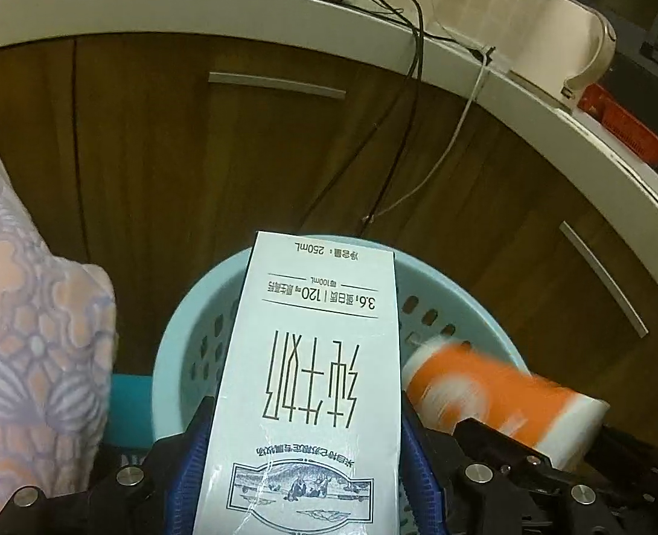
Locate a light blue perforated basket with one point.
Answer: (198, 304)
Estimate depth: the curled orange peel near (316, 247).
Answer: This image doesn't seem to have a curled orange peel in it.
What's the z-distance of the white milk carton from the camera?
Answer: 111 millimeters.
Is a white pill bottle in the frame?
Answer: No.
